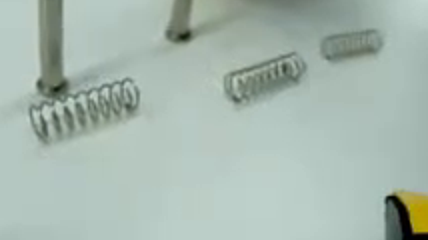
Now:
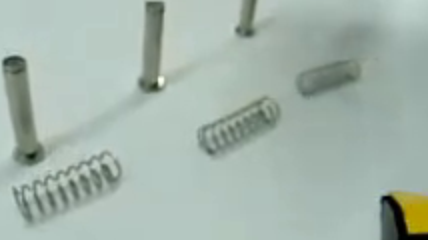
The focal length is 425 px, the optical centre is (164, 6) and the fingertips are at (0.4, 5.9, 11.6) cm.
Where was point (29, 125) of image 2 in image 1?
[56, 56]
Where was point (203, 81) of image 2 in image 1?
[228, 37]
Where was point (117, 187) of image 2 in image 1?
[136, 116]
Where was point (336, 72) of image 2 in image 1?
[359, 41]
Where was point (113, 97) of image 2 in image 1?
[138, 45]
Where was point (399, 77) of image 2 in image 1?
[418, 54]
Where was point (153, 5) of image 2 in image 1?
out of view
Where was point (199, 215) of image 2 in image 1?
[222, 157]
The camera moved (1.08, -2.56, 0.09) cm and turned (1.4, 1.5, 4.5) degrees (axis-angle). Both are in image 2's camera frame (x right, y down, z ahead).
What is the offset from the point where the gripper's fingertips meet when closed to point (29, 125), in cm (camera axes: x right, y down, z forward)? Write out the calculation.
Same point in image 1: (56, 56)
Lens distortion: too large to triangulate
Depth by eye ≈ 19.2 cm
Right of the camera ≈ -6.5 cm
Down from the camera ≈ 5.7 cm
From the fingertips = (right, down, depth) - fingertips = (-6.5, 5.7, 19.2) - (0.4, 5.9, 11.6) = (-6.9, -0.2, 7.6) cm
Between the fingers? no
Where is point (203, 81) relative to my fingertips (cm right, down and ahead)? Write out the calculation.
Same point in image 1: (228, 37)
Lens distortion: small
With the camera's turn undone = (228, 37) rotated by (-1.4, -1.5, -4.5) degrees = (219, 43)
Shift in y = 43 - 81 = -38 px
Pixels from centre = 43 - 6 = 37 px
Depth = (focal length * move down - pixels from centre * move ahead) / shift = (425 * (-2.56) - 37 * 0.09) / (-38) = (-1088 - 3.33) / (-38) = -1091.33 / (-38) = 28.7 cm
Right of the camera = (x - centre x) * depth / focal length = (203 - 164) * 28.7 / 425 = 2.6 cm
Down from the camera = (y - centre y) * depth / focal length = (81 - 6) * 28.7 / 425 = 5.1 cm
From the fingertips = (right, down, depth) - fingertips = (2.6, 5.1, 28.7) - (0.4, 5.9, 11.6) = (2.2, -0.8, 17.1) cm
Between the fingers? no
